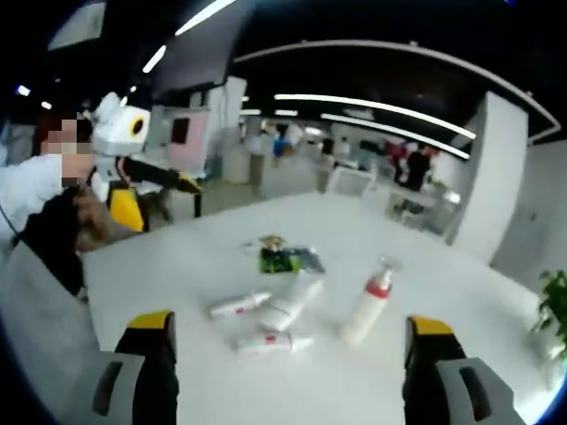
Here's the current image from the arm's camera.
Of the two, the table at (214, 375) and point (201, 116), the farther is point (201, 116).
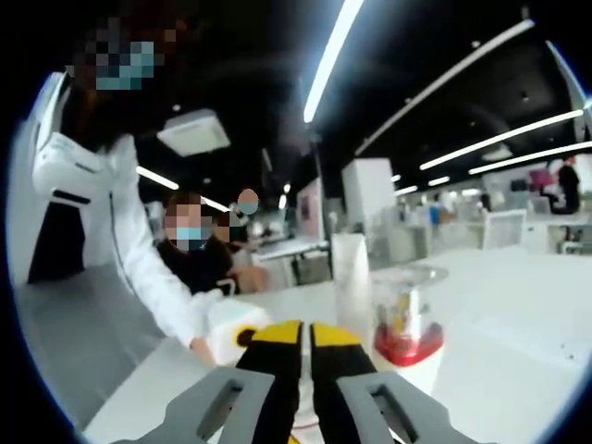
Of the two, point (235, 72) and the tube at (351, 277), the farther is point (235, 72).
